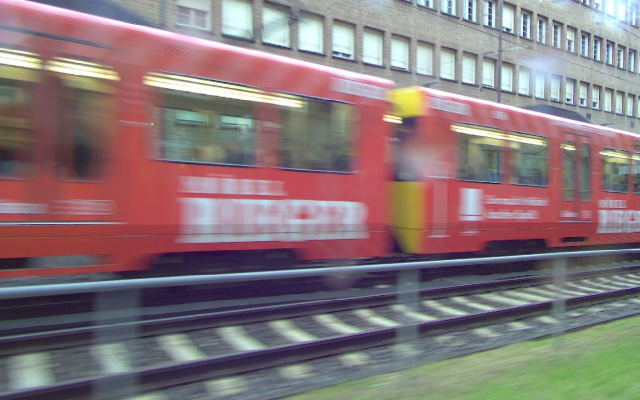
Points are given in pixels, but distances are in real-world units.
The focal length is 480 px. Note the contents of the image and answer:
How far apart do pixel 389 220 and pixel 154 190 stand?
3.96 m

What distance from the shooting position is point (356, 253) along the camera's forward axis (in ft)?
26.4

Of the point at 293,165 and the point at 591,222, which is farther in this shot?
the point at 591,222

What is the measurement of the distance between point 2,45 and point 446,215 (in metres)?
7.25

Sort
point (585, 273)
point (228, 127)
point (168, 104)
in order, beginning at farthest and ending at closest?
point (585, 273)
point (228, 127)
point (168, 104)

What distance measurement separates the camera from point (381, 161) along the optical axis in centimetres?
824

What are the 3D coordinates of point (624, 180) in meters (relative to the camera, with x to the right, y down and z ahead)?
(8.69, -0.54, 13.51)

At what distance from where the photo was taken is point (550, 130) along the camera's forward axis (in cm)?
1103

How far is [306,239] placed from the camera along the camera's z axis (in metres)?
7.43

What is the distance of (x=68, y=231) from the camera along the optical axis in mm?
5663

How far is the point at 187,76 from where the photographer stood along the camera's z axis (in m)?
6.38

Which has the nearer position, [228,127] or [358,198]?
[358,198]

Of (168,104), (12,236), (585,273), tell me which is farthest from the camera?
(585,273)

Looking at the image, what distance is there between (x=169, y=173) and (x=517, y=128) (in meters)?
7.56

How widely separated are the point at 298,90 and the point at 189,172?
2087mm

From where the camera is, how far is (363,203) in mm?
8008

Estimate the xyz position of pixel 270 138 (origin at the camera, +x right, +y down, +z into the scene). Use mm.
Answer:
(-813, -970, 7962)

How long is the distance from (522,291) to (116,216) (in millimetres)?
6670

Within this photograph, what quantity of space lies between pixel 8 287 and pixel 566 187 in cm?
1122

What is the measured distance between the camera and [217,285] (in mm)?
8435

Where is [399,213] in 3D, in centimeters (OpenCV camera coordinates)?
(139, 23, 845)

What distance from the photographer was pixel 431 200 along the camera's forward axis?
9174 mm

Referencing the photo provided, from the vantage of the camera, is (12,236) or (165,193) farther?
(165,193)
